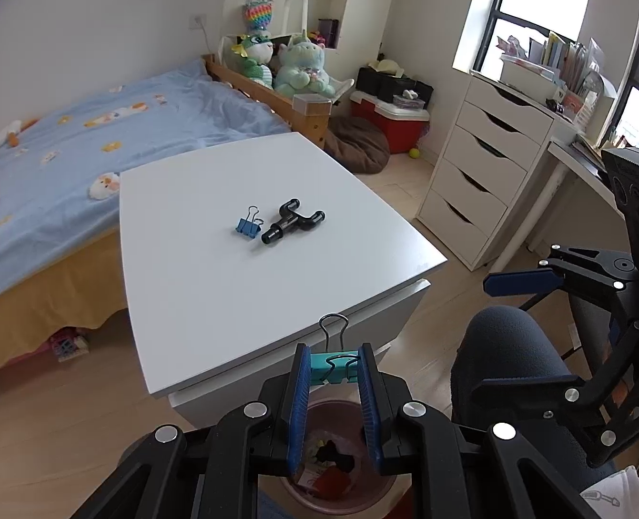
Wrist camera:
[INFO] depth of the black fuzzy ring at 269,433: not in this picture
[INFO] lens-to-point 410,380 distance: 715 mm
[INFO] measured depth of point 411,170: 1568 mm
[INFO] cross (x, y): cross not found
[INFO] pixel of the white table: 216,294
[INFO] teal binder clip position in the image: 335,369
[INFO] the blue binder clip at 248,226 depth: 318 mm
